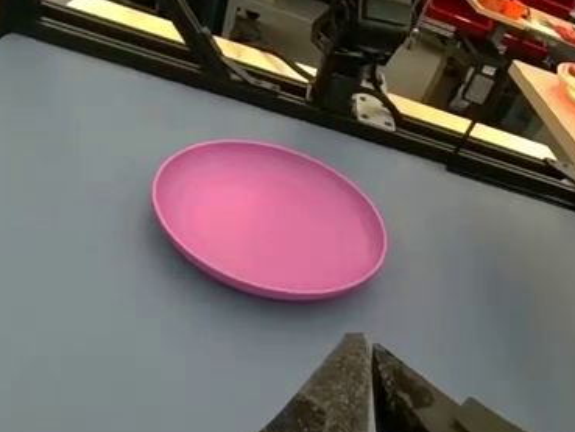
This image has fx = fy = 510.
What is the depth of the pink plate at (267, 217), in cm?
41.2
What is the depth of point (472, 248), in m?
0.506
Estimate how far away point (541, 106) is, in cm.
45.4
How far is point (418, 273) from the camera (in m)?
0.446
